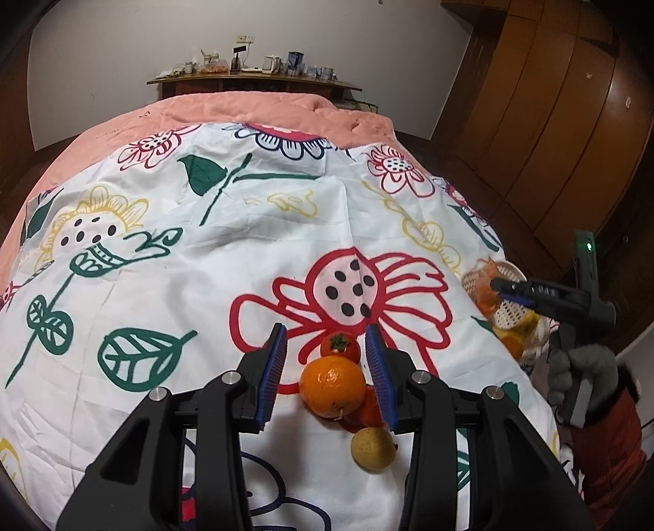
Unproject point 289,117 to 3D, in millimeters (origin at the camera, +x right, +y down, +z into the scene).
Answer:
(-109, -473, 682)

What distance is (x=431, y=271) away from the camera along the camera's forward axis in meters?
0.245

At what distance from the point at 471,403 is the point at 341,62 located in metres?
3.043

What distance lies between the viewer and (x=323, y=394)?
119 millimetres

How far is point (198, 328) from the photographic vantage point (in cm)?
14.6

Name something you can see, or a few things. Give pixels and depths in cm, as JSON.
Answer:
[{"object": "green calyx", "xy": [339, 347], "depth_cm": 14.9}, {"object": "flowered bedcover", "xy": [164, 286], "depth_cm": 15.6}, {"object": "yellow-green round fruit", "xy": [373, 449], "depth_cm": 11.7}]

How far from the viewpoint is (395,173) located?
1.736 ft

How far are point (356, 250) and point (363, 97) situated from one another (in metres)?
3.014

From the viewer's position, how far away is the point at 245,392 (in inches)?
2.65

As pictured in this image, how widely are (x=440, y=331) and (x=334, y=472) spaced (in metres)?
0.142

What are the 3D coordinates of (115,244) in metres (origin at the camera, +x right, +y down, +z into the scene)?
(-0.188, -0.022, 0.168)

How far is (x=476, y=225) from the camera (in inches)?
21.58

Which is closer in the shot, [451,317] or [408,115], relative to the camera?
[451,317]

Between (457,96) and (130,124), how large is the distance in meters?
3.475

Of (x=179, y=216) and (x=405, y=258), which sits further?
(x=179, y=216)

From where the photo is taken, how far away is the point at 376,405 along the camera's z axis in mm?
136

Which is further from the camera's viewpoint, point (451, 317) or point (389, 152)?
point (389, 152)

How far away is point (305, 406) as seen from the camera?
0.140 m
